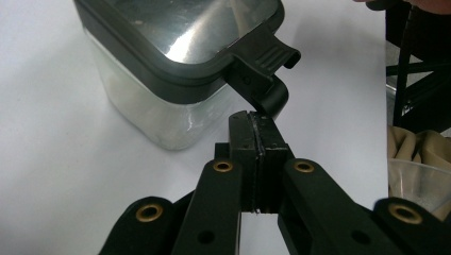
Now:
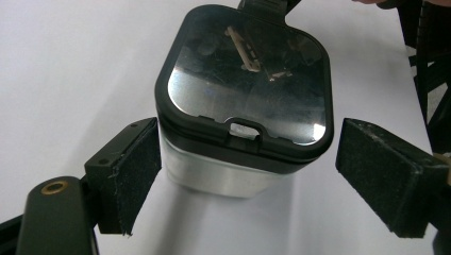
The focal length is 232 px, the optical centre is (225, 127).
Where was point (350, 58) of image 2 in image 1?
[328, 16]
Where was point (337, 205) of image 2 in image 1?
[286, 130]
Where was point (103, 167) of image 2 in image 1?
on the gripper
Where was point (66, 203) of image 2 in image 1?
on the gripper
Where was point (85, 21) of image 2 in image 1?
out of view
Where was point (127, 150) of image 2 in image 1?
on the gripper
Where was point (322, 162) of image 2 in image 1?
hidden
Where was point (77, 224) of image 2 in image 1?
on the gripper
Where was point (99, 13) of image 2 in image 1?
out of view
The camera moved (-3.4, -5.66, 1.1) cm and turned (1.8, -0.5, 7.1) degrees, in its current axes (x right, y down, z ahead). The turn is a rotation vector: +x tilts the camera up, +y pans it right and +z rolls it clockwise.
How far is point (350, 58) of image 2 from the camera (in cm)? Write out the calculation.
Same point in image 1: (328, 16)
Lens distortion: small
With the camera's turn undone = (328, 16) rotated by (-1.8, 0.5, -7.1) degrees = (315, 13)
Shift in y = 13 - 58 = -45 px
Pixels from centre = 13 - 127 = -114 px
Depth = (focal length * move down - pixels from centre * move ahead) / shift = (232 * (-5.66) - (-114) * 1.1) / (-45) = (-1313.12 - (-125.4)) / (-45) = -1187.72 / (-45) = 26.4 cm
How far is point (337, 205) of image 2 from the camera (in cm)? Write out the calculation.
Same point in image 1: (286, 130)
Lens distortion: small
With the camera's turn undone = (286, 130) rotated by (-1.8, 0.5, -7.1) degrees = (289, 130)
Shift in y = 130 - 205 = -75 px
Pixels from centre = 130 - 127 = 3 px
Depth = (focal length * move down - pixels from centre * move ahead) / shift = (232 * (-5.66) - 3 * 1.1) / (-75) = (-1313.12 - 3.3) / (-75) = -1316.42 / (-75) = 17.6 cm
